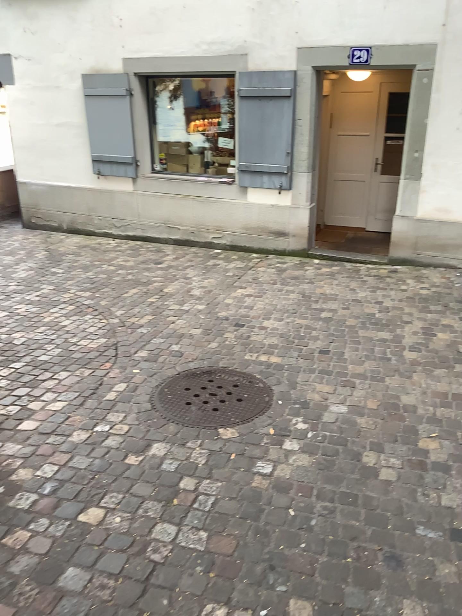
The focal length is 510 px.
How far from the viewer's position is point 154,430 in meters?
2.75

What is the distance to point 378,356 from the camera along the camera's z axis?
3535 millimetres

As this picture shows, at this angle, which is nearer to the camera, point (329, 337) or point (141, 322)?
point (329, 337)

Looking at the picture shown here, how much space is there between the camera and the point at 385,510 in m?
2.12

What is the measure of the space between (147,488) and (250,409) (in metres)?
0.85

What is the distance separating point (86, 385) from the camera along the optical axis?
329 cm

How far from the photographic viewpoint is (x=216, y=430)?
274cm

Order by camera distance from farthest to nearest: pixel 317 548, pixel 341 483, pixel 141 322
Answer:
pixel 141 322 > pixel 341 483 > pixel 317 548

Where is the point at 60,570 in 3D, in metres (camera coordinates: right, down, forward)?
(-0.62, 0.99, 1.87)

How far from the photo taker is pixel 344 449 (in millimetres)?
2537

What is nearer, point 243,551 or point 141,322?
point 243,551

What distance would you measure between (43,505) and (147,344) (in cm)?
176

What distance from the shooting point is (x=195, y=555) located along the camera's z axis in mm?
1921

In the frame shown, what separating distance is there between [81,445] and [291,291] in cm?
277

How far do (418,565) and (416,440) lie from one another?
828 mm

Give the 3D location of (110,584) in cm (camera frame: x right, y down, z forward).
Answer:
(-42, 100, 181)

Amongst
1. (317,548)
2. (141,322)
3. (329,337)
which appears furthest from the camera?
(141,322)

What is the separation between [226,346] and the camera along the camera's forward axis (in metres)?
3.78

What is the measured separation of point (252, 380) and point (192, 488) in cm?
109

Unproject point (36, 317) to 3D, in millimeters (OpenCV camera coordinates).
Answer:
(-1723, 146, 4547)

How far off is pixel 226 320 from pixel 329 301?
100 centimetres

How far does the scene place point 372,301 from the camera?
180 inches

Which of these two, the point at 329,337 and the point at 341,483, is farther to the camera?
the point at 329,337
